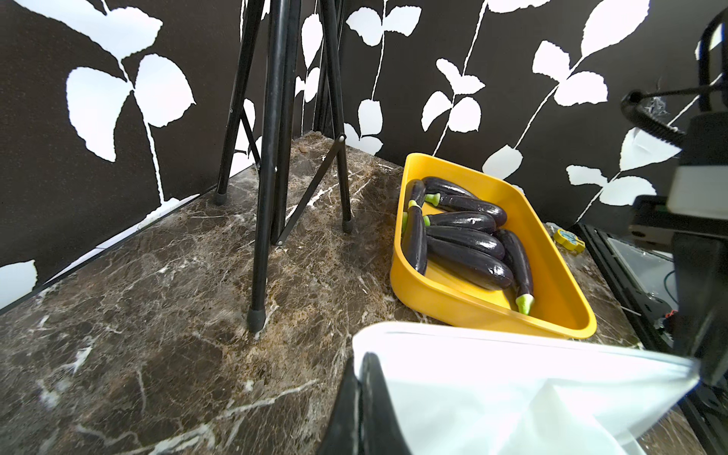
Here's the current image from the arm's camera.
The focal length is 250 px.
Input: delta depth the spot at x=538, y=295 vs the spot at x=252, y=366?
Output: 12.6cm
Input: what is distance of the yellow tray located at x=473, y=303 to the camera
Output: 27.6cm
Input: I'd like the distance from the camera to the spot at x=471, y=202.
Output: 50.5cm
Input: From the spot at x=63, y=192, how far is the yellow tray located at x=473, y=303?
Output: 44.9cm
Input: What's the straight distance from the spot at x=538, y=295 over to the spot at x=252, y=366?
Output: 38.9cm
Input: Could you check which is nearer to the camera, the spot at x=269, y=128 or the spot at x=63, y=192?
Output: the spot at x=269, y=128
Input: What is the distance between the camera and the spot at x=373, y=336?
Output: 9.1cm
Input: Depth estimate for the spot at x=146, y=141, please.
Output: 32.6cm
